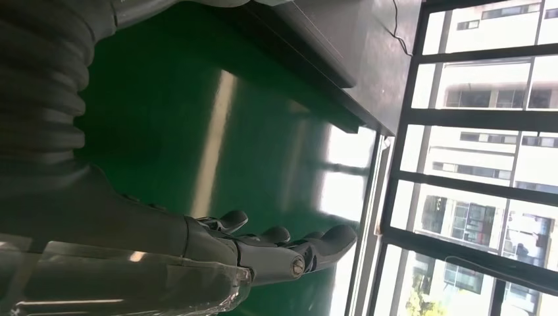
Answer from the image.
[request] Is point 278,218 more distant from the camera than 1 m?
[reply] no
[request] From where this photo was taken, how far away is point 158,195, in m? Roughly is fine. Answer in a sentence.
[reply] I'd estimate 0.28 m.
[request] Find the real distance, not the image one, between point 278,218 and point 158,195. (in m) Roughly is fine. Tell me briefly.
[reply] Estimated: 0.22 m.
[request] At what distance from the camera does point 275,220 appear, in m? Roughly is fine. Answer in a sentence.
[reply] That's 0.45 m.
